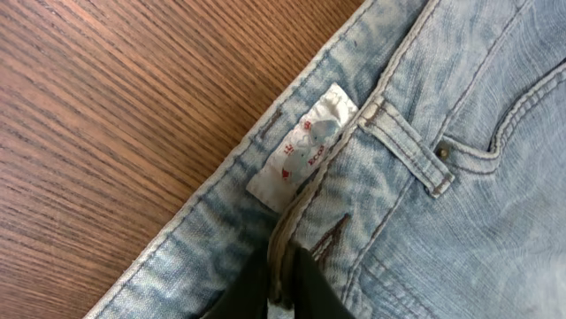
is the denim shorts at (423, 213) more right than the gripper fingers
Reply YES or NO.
YES
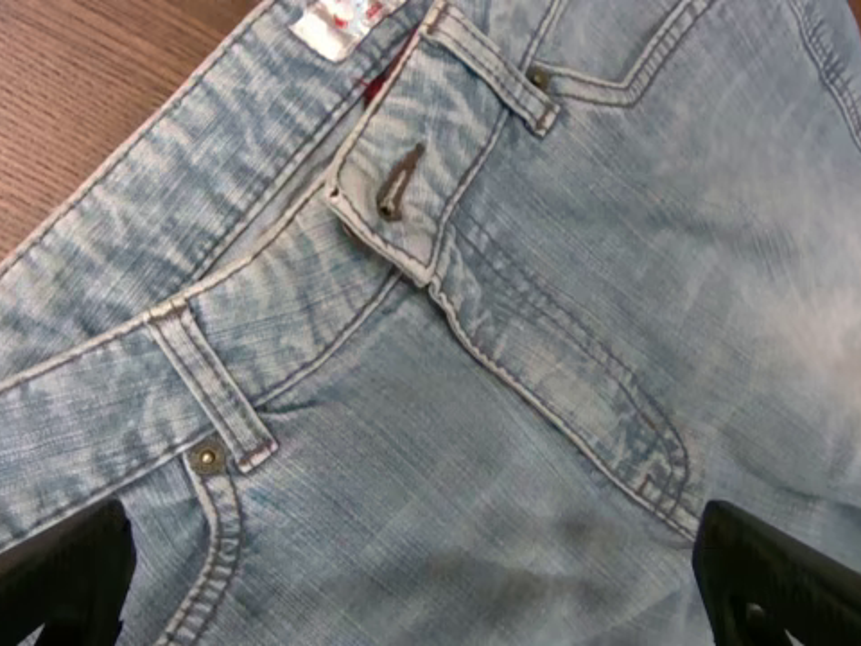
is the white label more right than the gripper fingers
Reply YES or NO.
NO
